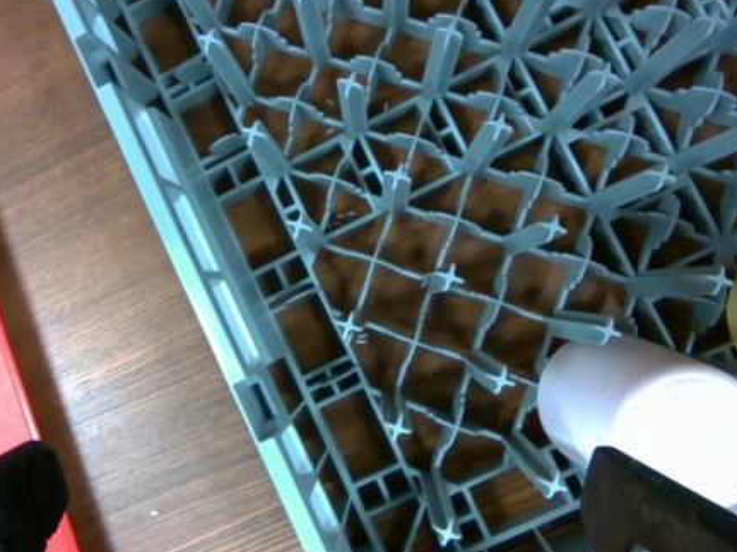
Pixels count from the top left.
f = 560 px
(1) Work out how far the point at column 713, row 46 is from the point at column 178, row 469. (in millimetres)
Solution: ~414 mm
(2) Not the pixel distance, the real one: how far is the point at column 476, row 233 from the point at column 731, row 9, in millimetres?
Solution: ~197 mm
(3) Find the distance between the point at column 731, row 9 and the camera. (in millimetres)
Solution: ~340 mm
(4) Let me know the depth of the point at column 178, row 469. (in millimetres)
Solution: ~354 mm
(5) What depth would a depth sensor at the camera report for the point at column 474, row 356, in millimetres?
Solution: ~334 mm
